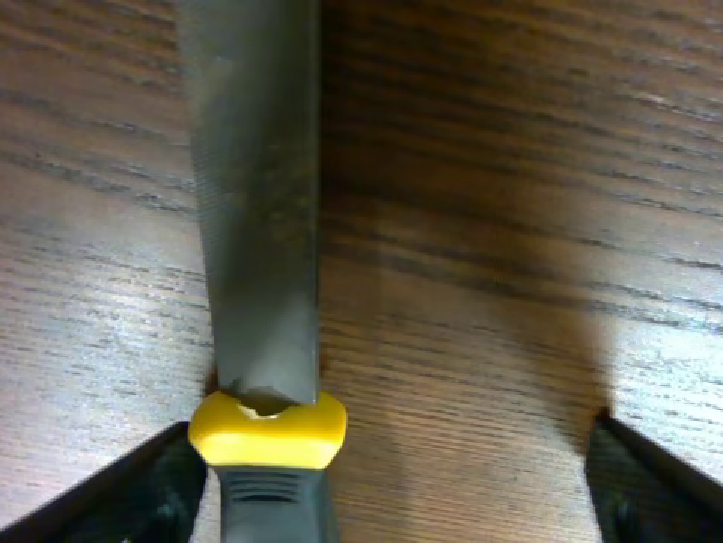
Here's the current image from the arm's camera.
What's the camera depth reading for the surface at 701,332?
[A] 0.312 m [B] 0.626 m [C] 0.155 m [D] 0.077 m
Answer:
[D] 0.077 m
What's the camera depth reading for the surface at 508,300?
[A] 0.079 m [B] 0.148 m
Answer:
[A] 0.079 m
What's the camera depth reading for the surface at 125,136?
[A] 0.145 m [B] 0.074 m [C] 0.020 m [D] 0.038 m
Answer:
[B] 0.074 m
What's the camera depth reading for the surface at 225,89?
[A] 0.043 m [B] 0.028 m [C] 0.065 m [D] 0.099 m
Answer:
[C] 0.065 m
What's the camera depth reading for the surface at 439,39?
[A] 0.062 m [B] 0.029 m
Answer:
[A] 0.062 m
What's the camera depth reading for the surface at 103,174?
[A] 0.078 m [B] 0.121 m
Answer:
[A] 0.078 m
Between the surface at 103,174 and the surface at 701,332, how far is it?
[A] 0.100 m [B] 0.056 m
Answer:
[A] 0.100 m
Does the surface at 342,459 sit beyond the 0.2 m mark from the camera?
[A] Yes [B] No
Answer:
[B] No
